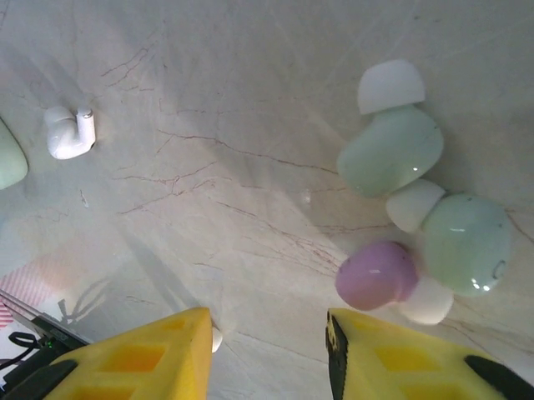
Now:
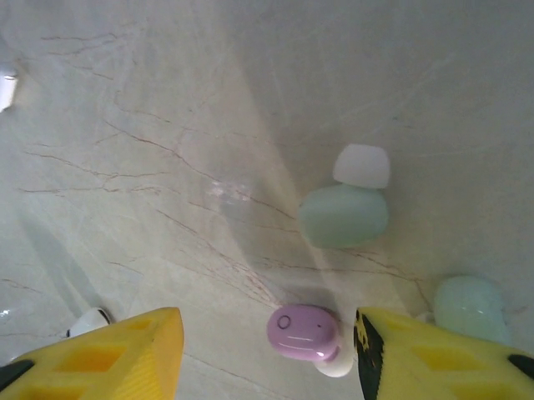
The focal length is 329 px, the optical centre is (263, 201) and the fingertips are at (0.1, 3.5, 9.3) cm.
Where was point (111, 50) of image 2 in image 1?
[147, 63]
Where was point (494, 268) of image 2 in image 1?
out of view
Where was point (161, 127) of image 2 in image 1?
[199, 118]
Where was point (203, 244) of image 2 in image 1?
[264, 226]
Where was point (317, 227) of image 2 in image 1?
[358, 173]
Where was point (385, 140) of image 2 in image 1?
[414, 47]
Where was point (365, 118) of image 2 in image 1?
[381, 33]
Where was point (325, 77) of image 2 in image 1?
[327, 5]
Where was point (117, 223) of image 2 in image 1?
[190, 224]
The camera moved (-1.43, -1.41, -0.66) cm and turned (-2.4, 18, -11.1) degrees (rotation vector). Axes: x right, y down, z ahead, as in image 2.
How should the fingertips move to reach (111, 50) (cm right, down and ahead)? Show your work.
Same point in image 1: (147, 63)
Lens distortion: small
Without the rotation = (147, 63) rotated by (2.4, -18, 11.1) degrees = (47, -14)
Disparity in x = 47 - 111 = -64 px
Pixels from centre = 47 - 263 = -216 px
Depth = (focal length · move right - pixels from centre · move ahead) / disparity = (329 · (-1.43) - (-216) · (-0.66)) / (-64) = (-470.47 - 142.56) / (-64) = -613.03 / (-64) = 9.6 cm
Right of the camera = (x - centre x) · depth / focal length = (111 - 263) · 9.6 / 329 = -4.4 cm
Down from the camera = (y - centre y) · depth / focal length = (50 - 201) · 9.6 / 329 = -4.4 cm
Offset = (right, down, depth) - fingertips = (-4.4, -4.4, 9.6) - (0.1, 3.5, 9.3) = (-4.5, -7.9, 0.3) cm
Between the fingers? no
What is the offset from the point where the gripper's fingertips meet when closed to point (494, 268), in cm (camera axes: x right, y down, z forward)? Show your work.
Same point in image 1: out of view, so can't triangulate
Depth ≈ 7.7 cm
Right of the camera = (x - centre x) · depth / focal length = (494 - 263) · 7.7 / 329 = 5.4 cm
Down from the camera = (y - centre y) · depth / focal length = (268 - 201) · 7.7 / 329 = 1.6 cm
Offset = (right, down, depth) - fingertips = (5.4, 1.6, 7.7) - (0.1, 3.5, 9.3) = (5.3, -1.9, -1.6) cm
Between the fingers? no
